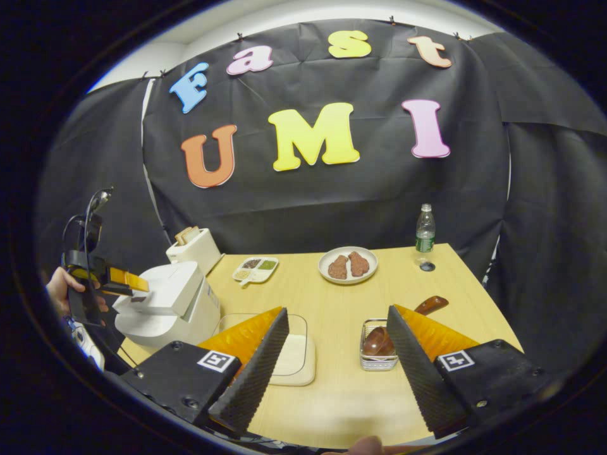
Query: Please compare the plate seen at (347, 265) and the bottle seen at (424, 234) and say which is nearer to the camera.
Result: The bottle.
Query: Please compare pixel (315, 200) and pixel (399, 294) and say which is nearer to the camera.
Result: Pixel (399, 294).
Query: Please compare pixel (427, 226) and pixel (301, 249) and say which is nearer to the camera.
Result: Pixel (427, 226).
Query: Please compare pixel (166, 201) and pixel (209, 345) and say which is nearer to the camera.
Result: Pixel (209, 345).
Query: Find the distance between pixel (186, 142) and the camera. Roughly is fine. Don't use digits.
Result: Seventy-eight centimetres.
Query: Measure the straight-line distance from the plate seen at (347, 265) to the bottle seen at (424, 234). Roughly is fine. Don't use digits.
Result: Twenty-eight centimetres.
